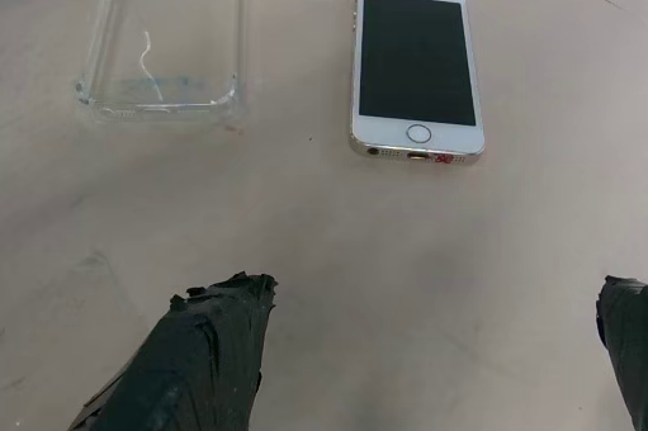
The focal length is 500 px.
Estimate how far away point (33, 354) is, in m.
0.141
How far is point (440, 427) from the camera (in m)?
0.146
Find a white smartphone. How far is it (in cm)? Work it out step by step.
Position in the image: (414, 96)
Opposite edges: (354, 67), (475, 71)
Apparent span = √((475 − 354)² + (71 − 67)²) = 121 px
True span ≈ 5.5 cm
Depth = focal length × true span ÷ apparent span = 500 × 5.5 ÷ 121 = 22.7 cm
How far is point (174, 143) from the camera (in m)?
0.187
